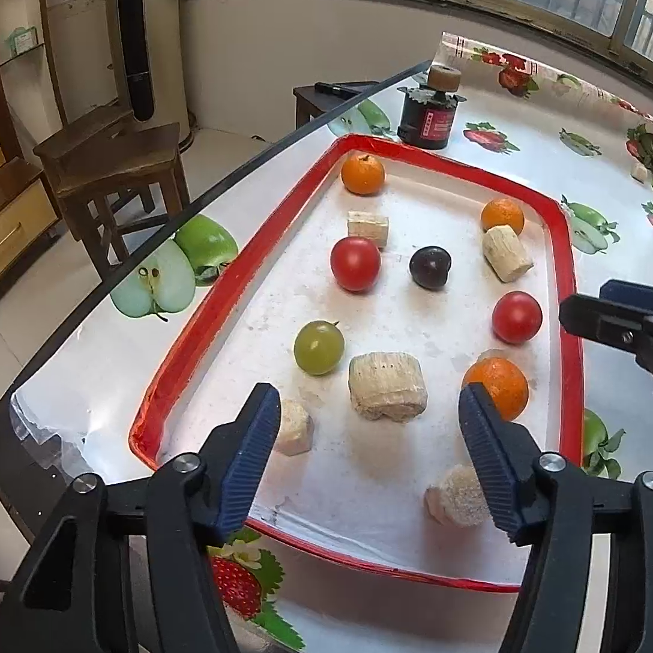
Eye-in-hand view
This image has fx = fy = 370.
If the image were flipped only top to bottom, which side of the red tomato at 355,256 would the orange at 499,376 be on, left or right?
Answer: Right
Which side edge, right or left, could the orange at 499,376 reach with the shorter sideways trip?
Answer: Right
Were the photo printed and hung upside down on a wall, which of the red tomato at 355,256 or the orange at 499,376 would be seen nearer the ceiling?
Answer: The orange
